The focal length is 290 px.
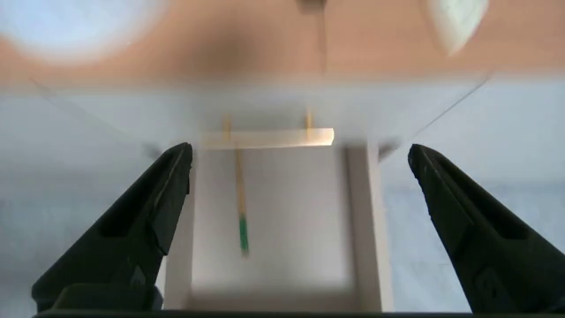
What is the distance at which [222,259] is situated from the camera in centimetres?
58.8

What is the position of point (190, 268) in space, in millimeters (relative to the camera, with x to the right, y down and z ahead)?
(-174, 210, 559)

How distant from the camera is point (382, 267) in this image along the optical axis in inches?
17.81

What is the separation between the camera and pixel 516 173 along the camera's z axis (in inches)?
27.79

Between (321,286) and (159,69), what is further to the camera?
(321,286)

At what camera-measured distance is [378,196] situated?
0.484 m

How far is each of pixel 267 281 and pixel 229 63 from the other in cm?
47.3

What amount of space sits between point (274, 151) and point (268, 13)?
0.390m

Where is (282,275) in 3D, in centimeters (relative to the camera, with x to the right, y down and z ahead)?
(0.5, 23.2, 58.2)

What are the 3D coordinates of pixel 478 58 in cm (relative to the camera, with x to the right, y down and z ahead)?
(16.3, -8.3, 23.6)

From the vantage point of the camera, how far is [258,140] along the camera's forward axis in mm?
353

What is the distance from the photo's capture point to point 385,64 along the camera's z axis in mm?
233

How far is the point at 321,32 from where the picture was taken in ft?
0.801

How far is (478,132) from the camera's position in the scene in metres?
0.374

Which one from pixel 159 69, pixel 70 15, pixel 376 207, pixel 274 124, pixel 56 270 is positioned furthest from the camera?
pixel 376 207

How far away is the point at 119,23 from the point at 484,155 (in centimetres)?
56.0

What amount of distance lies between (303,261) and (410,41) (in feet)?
1.525

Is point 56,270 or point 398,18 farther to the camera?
point 398,18

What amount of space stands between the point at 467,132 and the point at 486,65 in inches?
6.16

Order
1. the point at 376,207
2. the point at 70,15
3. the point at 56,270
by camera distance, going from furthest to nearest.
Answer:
the point at 376,207 → the point at 70,15 → the point at 56,270

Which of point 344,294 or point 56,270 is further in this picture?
point 344,294

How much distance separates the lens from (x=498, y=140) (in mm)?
416
